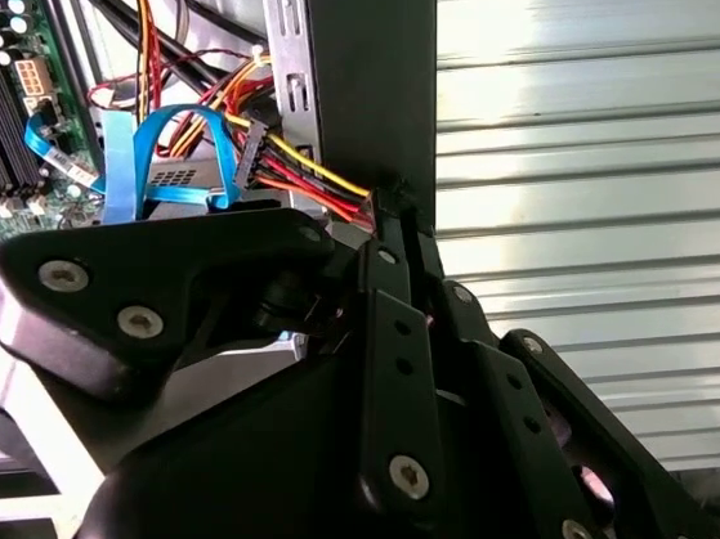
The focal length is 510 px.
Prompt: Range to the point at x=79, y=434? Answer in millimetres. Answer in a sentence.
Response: The depth of the point at x=79, y=434 is 67 millimetres.

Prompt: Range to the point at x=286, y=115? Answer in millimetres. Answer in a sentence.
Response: The depth of the point at x=286, y=115 is 157 millimetres.

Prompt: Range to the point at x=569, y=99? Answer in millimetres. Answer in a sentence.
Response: The depth of the point at x=569, y=99 is 329 millimetres.

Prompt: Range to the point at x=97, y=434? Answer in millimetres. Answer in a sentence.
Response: The depth of the point at x=97, y=434 is 68 millimetres.

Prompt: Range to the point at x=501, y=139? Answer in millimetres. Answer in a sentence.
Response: The depth of the point at x=501, y=139 is 342 millimetres.

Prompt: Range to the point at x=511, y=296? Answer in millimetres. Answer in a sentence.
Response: The depth of the point at x=511, y=296 is 410 millimetres.

